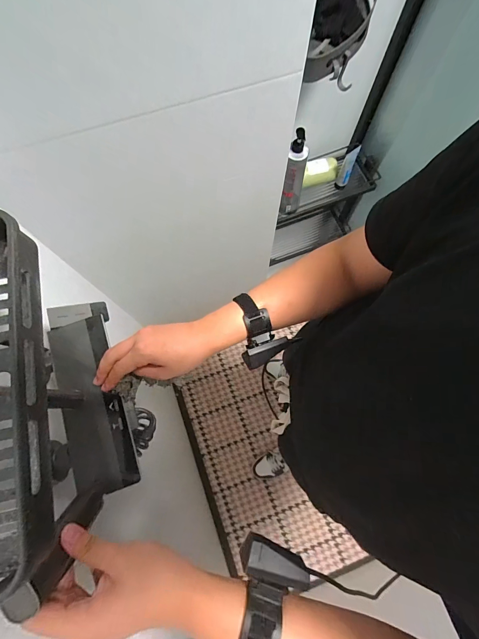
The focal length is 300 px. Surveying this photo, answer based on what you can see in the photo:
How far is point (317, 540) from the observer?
126.2 cm

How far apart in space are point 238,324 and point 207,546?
120.3cm

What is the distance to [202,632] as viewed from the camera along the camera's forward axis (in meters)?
0.278

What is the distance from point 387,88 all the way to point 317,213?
1.580 feet

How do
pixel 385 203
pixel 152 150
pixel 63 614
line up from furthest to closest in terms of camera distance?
pixel 152 150 > pixel 385 203 > pixel 63 614

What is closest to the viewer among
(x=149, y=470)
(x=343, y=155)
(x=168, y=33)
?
(x=168, y=33)

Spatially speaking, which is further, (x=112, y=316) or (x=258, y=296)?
(x=112, y=316)

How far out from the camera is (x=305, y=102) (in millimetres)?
958

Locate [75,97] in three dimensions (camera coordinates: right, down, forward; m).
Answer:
(-0.301, -0.407, 0.558)

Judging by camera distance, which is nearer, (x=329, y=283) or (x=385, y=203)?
(x=385, y=203)

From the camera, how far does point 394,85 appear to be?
0.845m

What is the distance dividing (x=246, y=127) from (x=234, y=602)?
0.712 m

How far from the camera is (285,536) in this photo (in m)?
1.261

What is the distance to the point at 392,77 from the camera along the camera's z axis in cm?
82.7

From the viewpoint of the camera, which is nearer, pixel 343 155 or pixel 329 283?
pixel 329 283

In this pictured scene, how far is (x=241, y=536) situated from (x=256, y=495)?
0.160 m

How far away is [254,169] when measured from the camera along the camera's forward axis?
72.2 cm

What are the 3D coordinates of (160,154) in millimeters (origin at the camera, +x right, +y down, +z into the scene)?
(-166, -347, 637)

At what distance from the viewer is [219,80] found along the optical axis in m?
0.481

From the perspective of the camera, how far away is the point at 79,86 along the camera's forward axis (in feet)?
1.760

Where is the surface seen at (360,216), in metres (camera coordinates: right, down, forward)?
(0.485, -0.416, 1.222)

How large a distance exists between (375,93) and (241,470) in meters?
1.469

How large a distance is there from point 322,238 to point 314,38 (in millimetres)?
801
